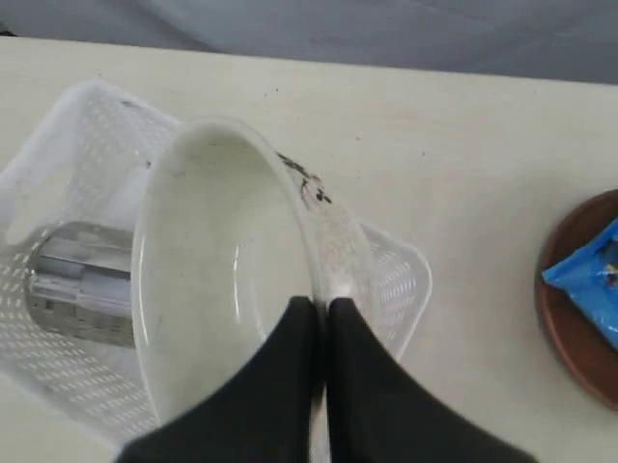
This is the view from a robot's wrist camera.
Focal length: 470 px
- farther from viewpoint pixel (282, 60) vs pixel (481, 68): Pixel (481, 68).
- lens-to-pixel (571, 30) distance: 68.8 cm.
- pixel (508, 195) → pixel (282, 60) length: 19.1 cm.
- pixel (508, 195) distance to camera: 33.1 cm.
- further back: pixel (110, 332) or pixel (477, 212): Pixel (477, 212).
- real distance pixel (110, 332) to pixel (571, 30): 72.3 cm.
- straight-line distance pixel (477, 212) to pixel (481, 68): 54.0 cm.
